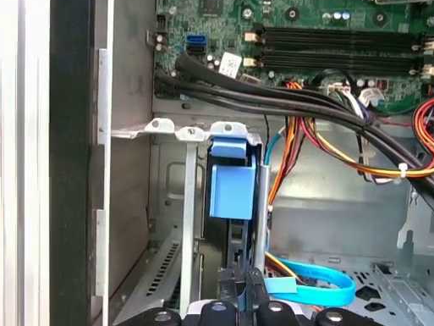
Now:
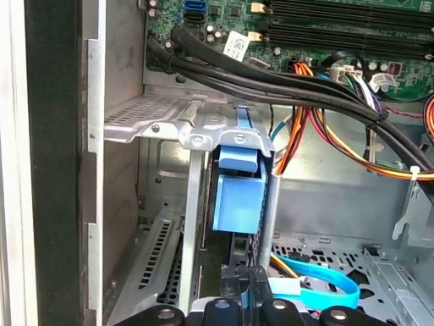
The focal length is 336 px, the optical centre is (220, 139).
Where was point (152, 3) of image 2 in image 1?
[159, 39]
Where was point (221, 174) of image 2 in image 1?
[214, 164]
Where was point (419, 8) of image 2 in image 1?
[397, 29]
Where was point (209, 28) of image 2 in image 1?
[209, 57]
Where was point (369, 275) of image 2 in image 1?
[380, 291]
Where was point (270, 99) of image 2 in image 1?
[263, 110]
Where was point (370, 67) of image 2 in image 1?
[358, 84]
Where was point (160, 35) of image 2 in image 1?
[166, 67]
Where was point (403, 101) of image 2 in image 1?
[394, 114]
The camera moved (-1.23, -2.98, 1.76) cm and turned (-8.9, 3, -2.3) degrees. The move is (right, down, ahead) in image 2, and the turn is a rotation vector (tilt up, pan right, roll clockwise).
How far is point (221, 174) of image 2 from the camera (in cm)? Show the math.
Same point in image 1: (214, 164)
Lens distortion: small
Corrected for the turn = (214, 164) rotated by (8.9, -3, 2.3) degrees = (196, 111)
Parallax in y = 111 - 174 = -63 px
Pixels from centre = 111 - 139 = -28 px
Depth = (focal length * move down - pixels from centre * move ahead) / parallax = (336 * (-2.98) - (-28) * 1.76) / (-63) = (-1001.28 - (-49.28)) / (-63) = -952 / (-63) = 15.1 cm
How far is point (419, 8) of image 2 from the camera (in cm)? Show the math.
Same point in image 1: (397, 29)
Lens distortion: small
Corrected for the turn = (397, 29) rotated by (8.9, -3, 2.3) degrees = (391, -21)
Parallax in y = -21 - 8 = -29 px
Pixels from centre = -21 - 139 = -160 px
Depth = (focal length * move down - pixels from centre * move ahead) / parallax = (336 * (-2.98) - (-160) * 1.76) / (-29) = (-1001.28 - (-281.6)) / (-29) = -719.68 / (-29) = 24.8 cm
